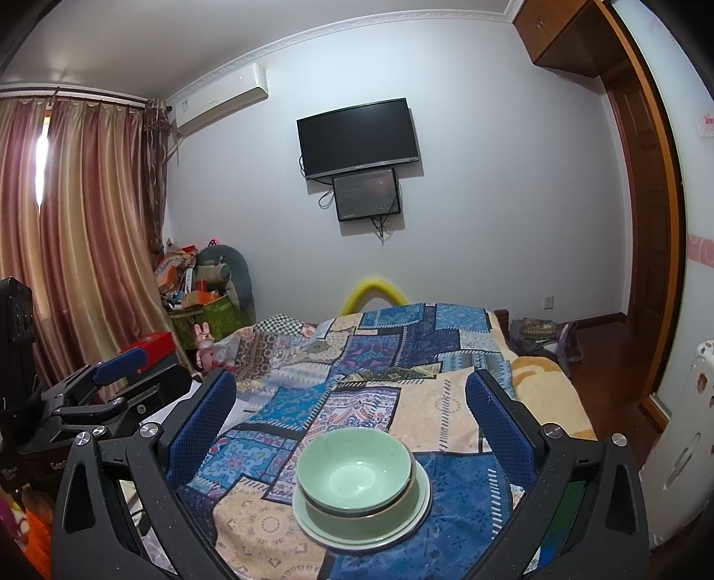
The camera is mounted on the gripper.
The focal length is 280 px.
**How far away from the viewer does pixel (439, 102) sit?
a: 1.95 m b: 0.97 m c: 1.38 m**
c

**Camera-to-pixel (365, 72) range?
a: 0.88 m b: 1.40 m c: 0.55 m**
b

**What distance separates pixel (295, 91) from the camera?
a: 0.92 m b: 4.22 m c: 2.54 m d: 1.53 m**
d

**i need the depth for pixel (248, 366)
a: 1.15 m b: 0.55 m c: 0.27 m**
a

